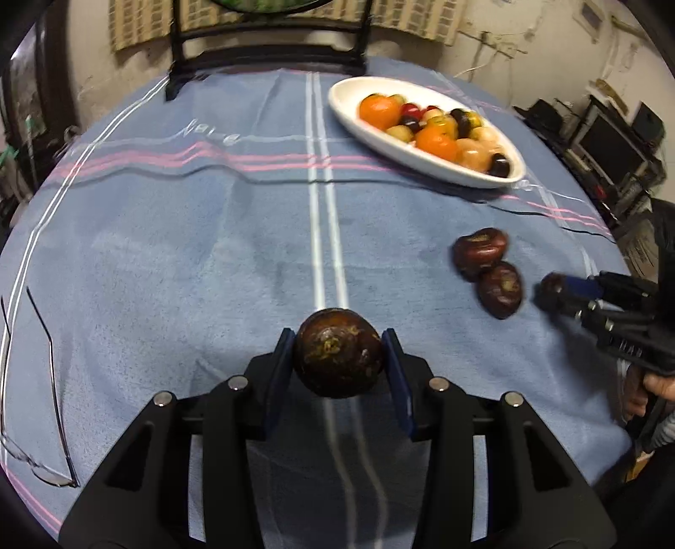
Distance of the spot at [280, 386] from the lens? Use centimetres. 8
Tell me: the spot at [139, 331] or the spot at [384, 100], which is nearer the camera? spot at [139, 331]
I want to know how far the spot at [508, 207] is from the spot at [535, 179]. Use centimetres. 13
